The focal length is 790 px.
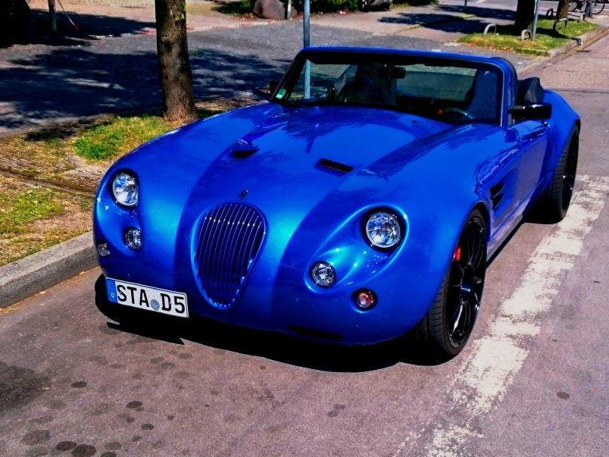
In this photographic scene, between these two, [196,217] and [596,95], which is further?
[596,95]

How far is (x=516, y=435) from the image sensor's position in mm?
3442

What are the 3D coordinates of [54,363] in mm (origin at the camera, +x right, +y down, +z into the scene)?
(-1265, 683, 3973)

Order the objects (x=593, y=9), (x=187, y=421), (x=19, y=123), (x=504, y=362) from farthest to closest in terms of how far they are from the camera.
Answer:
(x=593, y=9), (x=19, y=123), (x=504, y=362), (x=187, y=421)

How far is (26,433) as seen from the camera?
3.33 meters

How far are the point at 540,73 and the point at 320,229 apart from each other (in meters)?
13.5

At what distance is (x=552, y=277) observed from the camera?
17.6 feet

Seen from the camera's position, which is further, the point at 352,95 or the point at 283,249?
the point at 352,95

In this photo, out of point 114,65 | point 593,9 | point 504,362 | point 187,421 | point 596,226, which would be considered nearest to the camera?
point 187,421

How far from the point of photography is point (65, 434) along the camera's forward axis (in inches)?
131

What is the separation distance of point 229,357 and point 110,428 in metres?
0.84

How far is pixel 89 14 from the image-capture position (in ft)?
65.5

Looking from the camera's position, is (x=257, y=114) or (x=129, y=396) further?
(x=257, y=114)

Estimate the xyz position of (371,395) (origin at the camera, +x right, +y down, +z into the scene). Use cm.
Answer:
(32, 80, 376)

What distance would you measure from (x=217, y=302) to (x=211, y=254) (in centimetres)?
23

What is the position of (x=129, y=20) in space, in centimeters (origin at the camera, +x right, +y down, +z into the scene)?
(-431, -511, 1937)

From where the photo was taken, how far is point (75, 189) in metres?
6.40

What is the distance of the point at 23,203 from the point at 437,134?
3.21 metres

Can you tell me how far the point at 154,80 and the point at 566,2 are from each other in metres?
16.6

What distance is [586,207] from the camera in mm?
6985

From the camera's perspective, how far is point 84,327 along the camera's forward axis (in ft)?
14.5

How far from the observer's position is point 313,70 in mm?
5492

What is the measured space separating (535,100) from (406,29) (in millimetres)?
16926
